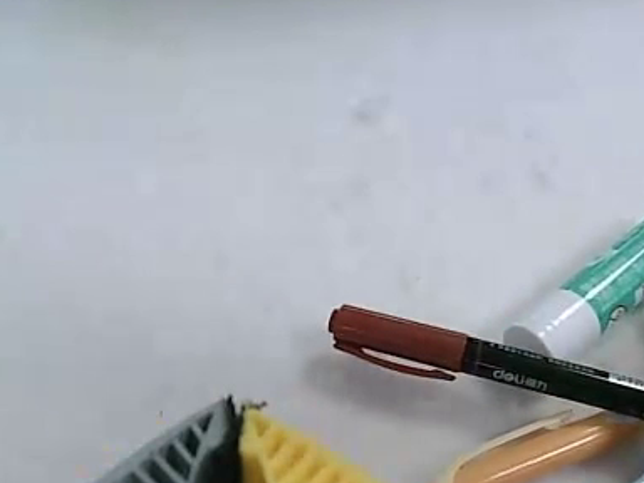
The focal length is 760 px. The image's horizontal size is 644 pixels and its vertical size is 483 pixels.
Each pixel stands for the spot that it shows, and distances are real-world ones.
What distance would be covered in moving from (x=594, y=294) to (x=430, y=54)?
156 millimetres

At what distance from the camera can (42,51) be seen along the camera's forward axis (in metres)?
0.359

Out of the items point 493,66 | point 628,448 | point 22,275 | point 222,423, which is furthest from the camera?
point 493,66

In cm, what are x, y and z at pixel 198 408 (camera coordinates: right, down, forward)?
(-3.8, 5.1, 22.9)

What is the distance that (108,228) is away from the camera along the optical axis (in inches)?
11.08

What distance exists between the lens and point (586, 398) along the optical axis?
0.213 meters

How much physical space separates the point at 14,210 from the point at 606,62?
0.255 metres

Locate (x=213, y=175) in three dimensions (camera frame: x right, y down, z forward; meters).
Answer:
(-0.043, -0.026, 0.300)

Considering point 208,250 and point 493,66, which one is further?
point 493,66

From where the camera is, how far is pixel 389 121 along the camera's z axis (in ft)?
1.049

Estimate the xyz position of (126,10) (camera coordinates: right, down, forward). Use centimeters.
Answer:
(-9.6, -11.2, 38.0)

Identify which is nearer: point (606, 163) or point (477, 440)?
point (477, 440)

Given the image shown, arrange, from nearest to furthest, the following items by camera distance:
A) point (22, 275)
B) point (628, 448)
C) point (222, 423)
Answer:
point (222, 423)
point (628, 448)
point (22, 275)

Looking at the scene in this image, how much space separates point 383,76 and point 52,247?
6.27 inches

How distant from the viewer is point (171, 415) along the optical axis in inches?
8.94

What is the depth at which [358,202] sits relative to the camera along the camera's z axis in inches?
11.35

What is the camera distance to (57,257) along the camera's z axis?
272 millimetres

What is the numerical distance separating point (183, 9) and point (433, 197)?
17.2cm

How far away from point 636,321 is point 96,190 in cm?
20.1

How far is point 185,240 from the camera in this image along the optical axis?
277 mm

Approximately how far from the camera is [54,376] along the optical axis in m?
0.238

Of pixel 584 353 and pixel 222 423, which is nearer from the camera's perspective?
pixel 222 423

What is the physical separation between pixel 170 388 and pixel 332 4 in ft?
0.733
